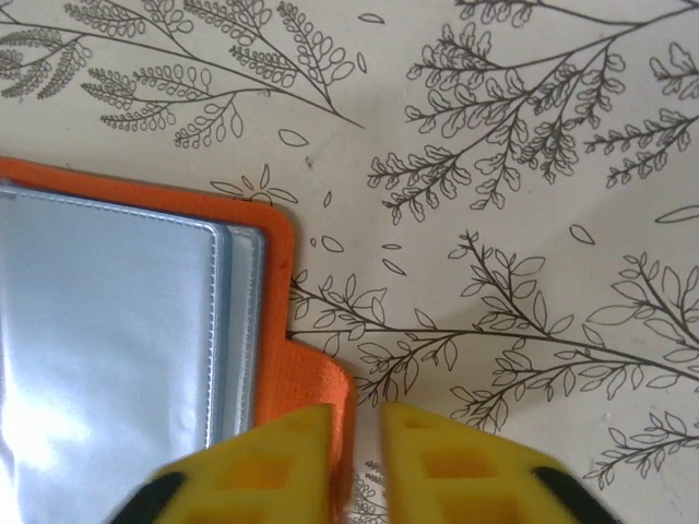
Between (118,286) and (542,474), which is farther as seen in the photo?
(118,286)

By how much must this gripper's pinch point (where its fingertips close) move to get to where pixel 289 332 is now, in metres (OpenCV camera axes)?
(-0.016, -0.019, 0.005)

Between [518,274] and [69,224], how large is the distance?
9.9cm

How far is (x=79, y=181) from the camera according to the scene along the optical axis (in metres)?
0.097

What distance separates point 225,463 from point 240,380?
1.26 inches

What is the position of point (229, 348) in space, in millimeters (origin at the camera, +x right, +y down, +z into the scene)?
(-28, 20, 97)

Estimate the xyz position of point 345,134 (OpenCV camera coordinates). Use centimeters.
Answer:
(-0.1, -2.6, 8.7)

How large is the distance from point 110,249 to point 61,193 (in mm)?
20

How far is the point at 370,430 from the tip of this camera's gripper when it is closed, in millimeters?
9

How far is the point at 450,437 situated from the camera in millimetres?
73

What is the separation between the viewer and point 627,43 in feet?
0.245

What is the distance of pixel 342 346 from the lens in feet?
0.319

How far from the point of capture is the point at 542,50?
0.077 metres

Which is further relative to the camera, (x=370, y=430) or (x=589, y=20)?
(x=370, y=430)

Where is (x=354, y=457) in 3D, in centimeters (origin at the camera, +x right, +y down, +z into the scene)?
(0.0, 4.8, 10.3)

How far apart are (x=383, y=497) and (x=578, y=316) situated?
0.207ft

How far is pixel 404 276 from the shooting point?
91 millimetres

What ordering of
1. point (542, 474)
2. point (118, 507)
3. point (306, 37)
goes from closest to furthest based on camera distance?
1. point (542, 474)
2. point (306, 37)
3. point (118, 507)

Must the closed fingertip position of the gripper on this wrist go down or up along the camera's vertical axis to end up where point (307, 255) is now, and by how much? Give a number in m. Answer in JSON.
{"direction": "up", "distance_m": 0.037}

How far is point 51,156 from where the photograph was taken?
0.099 metres

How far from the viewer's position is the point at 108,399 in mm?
105

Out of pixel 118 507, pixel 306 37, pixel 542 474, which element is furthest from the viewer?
pixel 118 507

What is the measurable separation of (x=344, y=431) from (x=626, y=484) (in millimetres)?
63

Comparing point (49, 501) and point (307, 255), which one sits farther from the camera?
point (49, 501)

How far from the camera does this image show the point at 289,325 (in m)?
0.098

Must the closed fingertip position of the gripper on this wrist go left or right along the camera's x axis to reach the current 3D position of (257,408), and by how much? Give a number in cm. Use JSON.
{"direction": "left", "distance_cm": 2.4}

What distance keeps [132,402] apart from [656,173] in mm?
124
